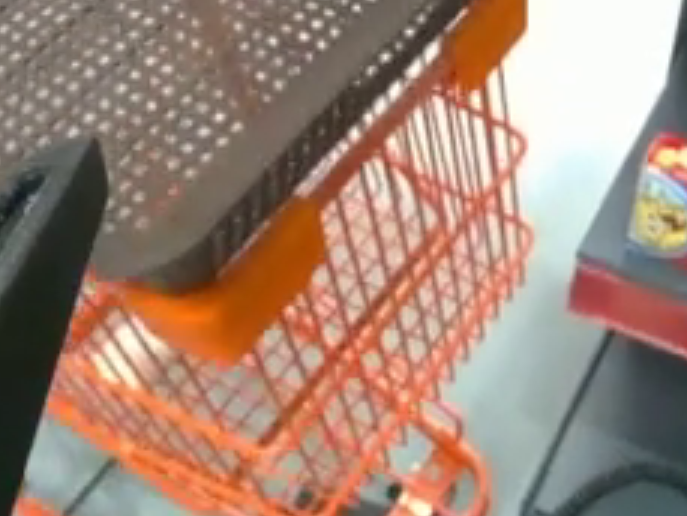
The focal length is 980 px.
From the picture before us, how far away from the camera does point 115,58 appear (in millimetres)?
524

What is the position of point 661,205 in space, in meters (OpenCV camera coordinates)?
(0.230, -0.039, 0.702)

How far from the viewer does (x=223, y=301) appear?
1.321ft

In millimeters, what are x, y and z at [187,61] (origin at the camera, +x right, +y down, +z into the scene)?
(-81, -104, 518)

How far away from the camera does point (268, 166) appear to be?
36.1 centimetres

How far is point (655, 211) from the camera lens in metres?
0.711

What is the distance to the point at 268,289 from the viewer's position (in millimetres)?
431

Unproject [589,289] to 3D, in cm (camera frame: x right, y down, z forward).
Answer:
(19.1, 2.3, 75.8)

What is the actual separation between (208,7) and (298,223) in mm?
168

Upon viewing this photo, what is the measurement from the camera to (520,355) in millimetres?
1160

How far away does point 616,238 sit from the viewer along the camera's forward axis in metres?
0.754

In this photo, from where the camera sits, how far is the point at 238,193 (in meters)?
0.352

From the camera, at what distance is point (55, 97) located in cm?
51.2
